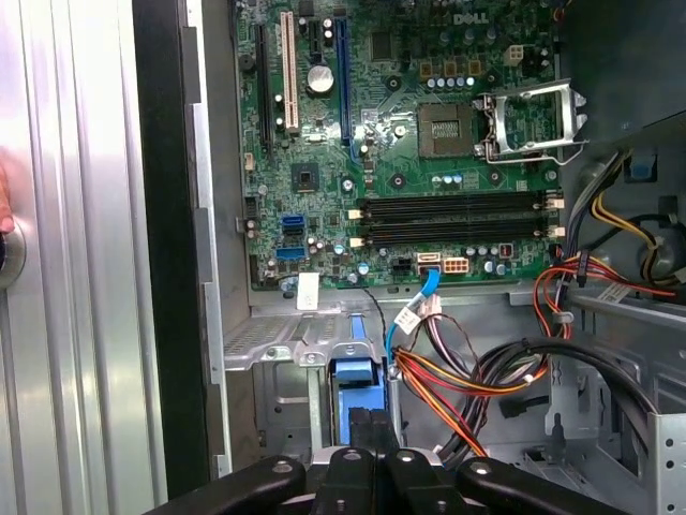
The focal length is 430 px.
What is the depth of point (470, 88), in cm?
32.5
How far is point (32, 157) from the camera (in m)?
0.351
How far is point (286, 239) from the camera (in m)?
0.331
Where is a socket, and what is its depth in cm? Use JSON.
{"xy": [451, 122], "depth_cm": 32.7}
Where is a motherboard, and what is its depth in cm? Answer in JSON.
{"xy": [323, 141], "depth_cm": 32.8}
